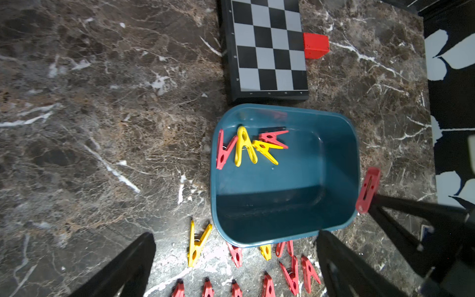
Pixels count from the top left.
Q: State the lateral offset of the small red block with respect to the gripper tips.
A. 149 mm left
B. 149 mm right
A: B
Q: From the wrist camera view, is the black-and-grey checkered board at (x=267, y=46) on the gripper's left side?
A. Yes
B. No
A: B
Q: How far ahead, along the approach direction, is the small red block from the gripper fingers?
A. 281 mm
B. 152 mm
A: A
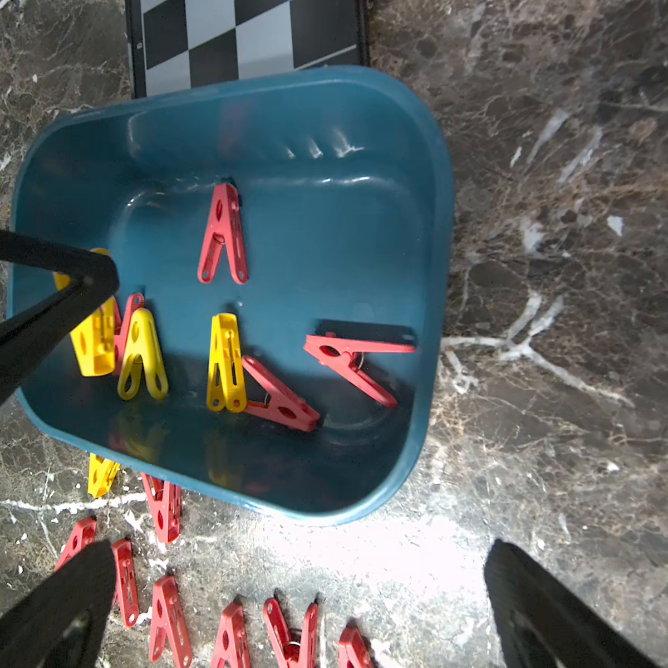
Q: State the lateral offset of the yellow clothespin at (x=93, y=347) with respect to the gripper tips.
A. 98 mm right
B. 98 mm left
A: B
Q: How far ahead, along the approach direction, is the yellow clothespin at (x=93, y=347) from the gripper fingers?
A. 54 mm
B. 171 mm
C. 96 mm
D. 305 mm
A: C
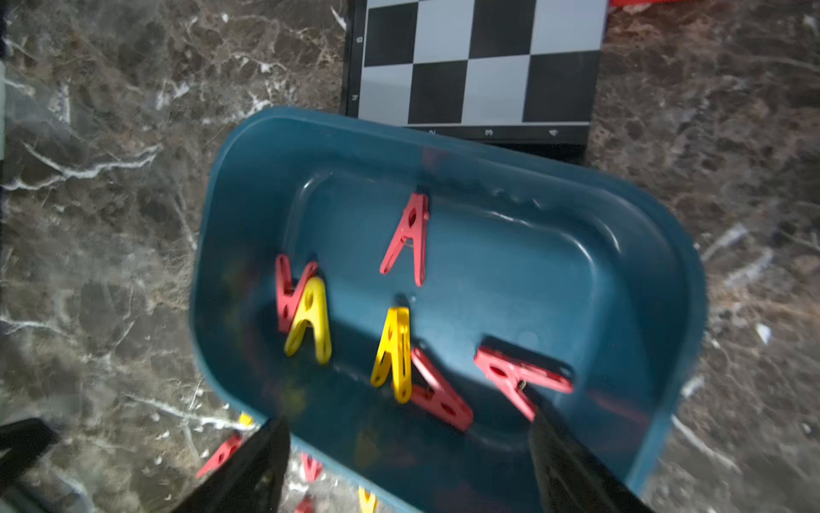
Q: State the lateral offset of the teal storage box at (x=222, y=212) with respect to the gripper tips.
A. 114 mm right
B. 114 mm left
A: B
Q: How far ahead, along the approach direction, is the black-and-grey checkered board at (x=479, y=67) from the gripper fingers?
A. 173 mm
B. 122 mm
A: B
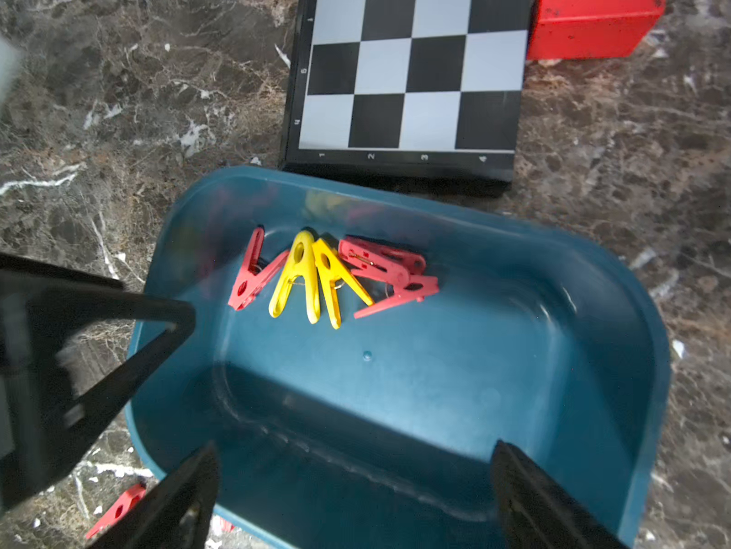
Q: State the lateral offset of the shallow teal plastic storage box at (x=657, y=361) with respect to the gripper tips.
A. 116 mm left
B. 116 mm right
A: B
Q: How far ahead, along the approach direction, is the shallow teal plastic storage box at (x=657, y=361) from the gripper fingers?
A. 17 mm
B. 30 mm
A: B
